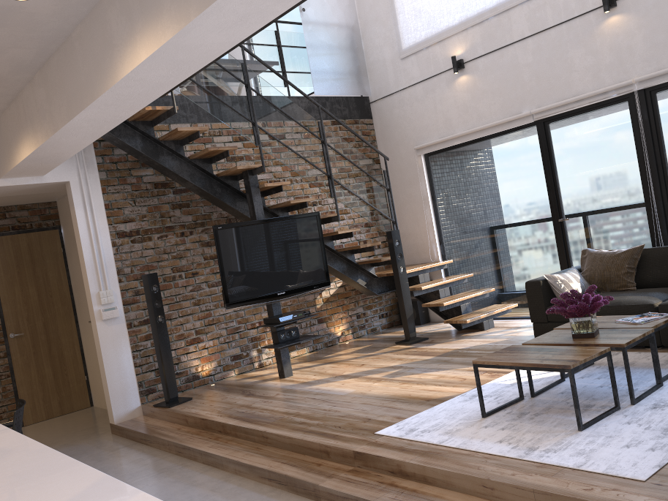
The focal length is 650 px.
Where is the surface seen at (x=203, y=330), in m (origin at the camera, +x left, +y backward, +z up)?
(1.32, -6.54, -0.82)

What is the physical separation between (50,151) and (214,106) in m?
1.55

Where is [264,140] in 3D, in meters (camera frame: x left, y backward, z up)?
(0.65, -6.07, 1.03)

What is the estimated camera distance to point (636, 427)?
10.8ft

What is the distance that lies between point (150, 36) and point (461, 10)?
16.1 feet

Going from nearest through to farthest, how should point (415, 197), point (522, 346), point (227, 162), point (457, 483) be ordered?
1. point (457, 483)
2. point (522, 346)
3. point (227, 162)
4. point (415, 197)

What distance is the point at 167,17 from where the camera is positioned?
2889 millimetres

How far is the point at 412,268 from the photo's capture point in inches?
294

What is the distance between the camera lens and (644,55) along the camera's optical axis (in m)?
5.74

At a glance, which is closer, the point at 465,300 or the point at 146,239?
the point at 146,239

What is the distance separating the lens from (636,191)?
6.04 metres

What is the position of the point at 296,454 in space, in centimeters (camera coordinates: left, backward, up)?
(24, -412, -130)

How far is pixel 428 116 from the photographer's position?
302 inches

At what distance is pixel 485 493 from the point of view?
301 cm

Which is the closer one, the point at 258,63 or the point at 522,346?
the point at 522,346

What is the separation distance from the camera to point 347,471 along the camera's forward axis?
367 centimetres

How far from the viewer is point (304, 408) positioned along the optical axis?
4.87 meters

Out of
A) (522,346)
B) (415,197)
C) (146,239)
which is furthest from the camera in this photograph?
(415,197)

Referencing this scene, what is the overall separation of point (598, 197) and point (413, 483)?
405cm

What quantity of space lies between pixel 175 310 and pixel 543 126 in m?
4.13

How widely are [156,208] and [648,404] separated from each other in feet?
15.1

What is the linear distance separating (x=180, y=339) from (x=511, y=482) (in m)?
4.16

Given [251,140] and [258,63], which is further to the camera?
[258,63]
